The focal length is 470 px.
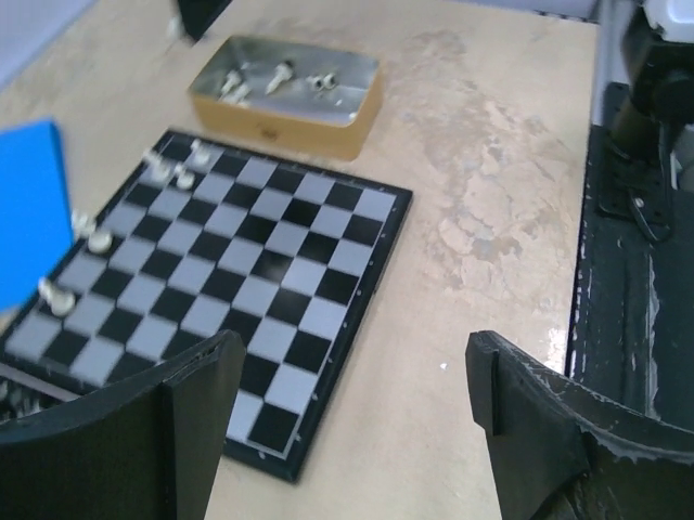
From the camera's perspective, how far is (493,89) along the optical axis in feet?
1.810

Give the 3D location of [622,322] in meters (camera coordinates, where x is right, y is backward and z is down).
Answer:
(0.238, -0.382, 0.054)

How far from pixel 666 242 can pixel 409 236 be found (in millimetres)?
242

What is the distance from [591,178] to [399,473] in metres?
0.350

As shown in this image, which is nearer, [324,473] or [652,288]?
[324,473]

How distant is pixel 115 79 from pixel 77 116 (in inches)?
2.82

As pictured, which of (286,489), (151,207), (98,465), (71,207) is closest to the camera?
(98,465)

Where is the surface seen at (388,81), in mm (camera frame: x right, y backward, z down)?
(52, -570, -218)

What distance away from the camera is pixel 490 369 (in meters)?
0.126

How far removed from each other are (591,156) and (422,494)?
1.253 ft

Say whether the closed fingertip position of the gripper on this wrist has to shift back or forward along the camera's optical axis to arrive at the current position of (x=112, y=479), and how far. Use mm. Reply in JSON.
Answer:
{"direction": "back", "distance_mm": 69}

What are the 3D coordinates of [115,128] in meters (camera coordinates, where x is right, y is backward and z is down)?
(-0.266, -0.559, -0.152)

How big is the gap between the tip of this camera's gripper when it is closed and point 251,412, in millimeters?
240

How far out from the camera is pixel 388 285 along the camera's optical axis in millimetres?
424

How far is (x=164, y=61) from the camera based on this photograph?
619 mm

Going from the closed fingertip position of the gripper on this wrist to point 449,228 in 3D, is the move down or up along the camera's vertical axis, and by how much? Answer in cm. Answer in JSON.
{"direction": "up", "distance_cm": 5.8}

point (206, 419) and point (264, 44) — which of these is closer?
point (206, 419)

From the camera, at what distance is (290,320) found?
0.395m

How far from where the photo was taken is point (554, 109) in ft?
1.729

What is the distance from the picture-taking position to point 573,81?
1.806ft

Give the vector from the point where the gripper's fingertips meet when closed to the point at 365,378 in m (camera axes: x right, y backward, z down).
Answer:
(0.012, -0.233, 0.071)

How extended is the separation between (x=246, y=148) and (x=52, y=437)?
0.463 meters

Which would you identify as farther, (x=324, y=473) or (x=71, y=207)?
(x=71, y=207)

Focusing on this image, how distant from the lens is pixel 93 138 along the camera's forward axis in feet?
1.813

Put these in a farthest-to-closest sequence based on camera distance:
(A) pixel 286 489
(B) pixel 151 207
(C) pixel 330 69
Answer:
(C) pixel 330 69 → (B) pixel 151 207 → (A) pixel 286 489

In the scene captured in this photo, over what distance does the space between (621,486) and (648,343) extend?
0.380 meters

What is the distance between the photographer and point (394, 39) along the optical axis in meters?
0.615
